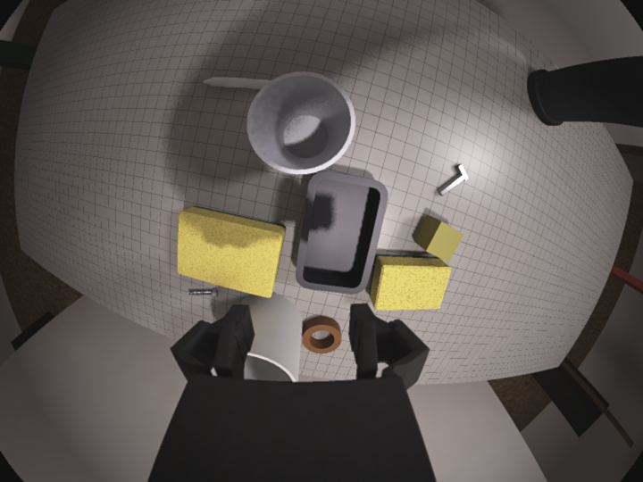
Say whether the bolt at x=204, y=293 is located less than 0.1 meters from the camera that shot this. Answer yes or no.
No
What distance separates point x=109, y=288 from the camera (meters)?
0.285 meters
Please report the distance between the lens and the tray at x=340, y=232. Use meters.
0.260 meters
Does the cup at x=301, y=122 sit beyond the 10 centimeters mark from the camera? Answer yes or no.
Yes
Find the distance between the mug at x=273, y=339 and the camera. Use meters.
0.210 meters
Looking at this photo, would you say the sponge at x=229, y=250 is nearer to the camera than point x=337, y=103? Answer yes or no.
No
